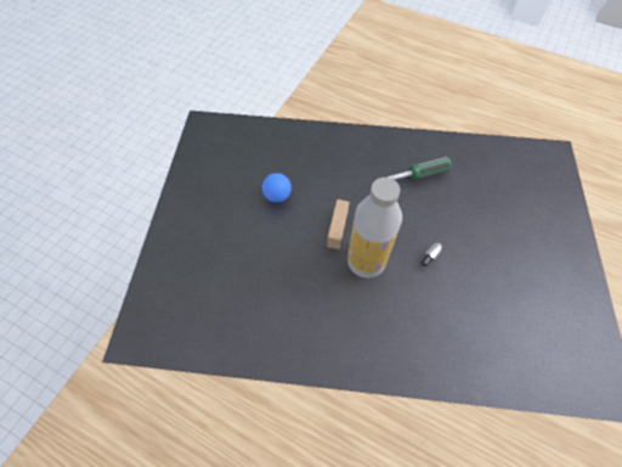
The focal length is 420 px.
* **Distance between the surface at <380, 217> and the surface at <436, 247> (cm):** 16.5
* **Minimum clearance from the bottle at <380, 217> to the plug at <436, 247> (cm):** 4.8
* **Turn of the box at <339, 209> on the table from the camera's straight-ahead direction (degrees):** 13
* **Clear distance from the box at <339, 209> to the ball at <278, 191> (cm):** 7.3
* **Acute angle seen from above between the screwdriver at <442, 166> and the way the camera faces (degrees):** 72
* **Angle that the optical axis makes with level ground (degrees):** 61
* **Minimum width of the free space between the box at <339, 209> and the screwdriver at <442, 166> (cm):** 8.1
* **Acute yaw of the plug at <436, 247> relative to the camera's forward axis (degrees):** 41
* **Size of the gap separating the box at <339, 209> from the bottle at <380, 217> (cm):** 1.5
